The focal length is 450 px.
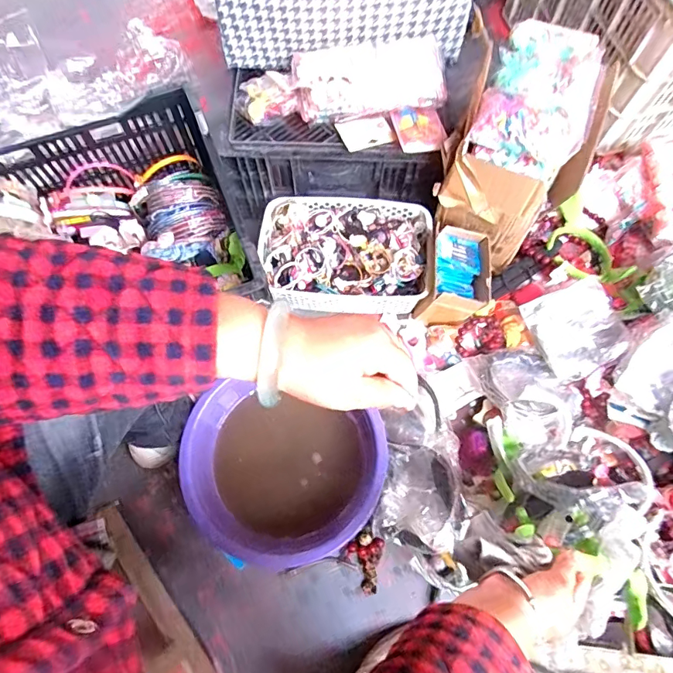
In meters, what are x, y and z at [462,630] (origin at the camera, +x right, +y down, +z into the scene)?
(0.097, 0.227, 0.347)

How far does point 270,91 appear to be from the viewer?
2.403 ft

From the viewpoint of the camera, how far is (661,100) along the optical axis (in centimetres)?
86.0

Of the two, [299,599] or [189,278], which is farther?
[299,599]

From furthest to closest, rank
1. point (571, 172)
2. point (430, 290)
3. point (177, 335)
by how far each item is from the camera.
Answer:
point (430, 290)
point (571, 172)
point (177, 335)

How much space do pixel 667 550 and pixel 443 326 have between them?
471 millimetres

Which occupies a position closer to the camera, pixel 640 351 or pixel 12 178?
pixel 640 351

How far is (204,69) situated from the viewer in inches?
39.75

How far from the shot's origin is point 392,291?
76.2cm

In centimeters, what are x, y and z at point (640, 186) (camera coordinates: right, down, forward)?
(56.9, -28.1, 84.3)

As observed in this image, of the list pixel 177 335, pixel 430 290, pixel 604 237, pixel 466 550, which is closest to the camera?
pixel 177 335

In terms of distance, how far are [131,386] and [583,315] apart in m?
0.741

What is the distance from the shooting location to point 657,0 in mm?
724

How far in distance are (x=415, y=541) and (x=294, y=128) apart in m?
0.685

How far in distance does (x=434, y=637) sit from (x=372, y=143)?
68.4 centimetres

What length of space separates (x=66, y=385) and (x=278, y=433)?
24.00 inches

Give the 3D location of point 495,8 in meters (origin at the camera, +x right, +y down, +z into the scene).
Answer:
(0.390, -0.805, 1.104)

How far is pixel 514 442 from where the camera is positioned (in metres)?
0.709

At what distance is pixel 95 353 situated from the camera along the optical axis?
26.3 cm

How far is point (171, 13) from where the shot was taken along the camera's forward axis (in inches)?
45.44

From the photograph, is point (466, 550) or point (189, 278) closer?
point (189, 278)

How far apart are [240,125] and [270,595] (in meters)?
0.762

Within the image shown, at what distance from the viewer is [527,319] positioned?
0.770 m
